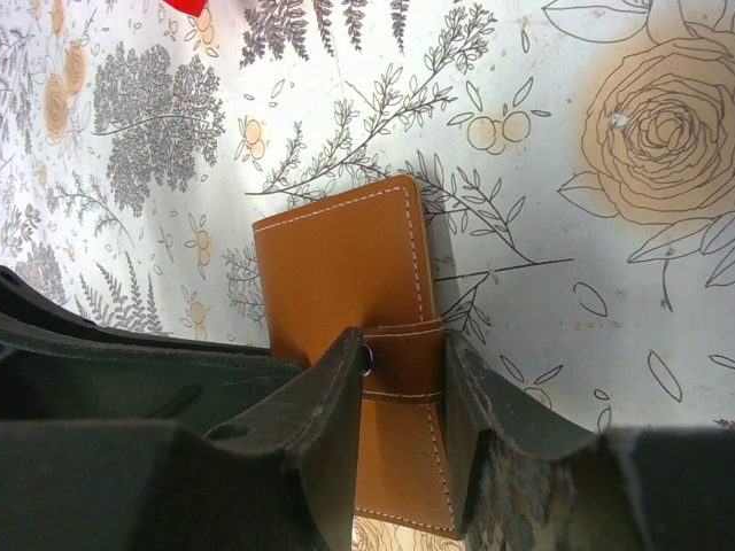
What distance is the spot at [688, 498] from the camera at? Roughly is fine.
3 cm

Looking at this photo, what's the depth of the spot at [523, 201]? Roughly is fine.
13 cm

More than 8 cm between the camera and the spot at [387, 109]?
Yes

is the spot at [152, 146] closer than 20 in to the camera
Yes

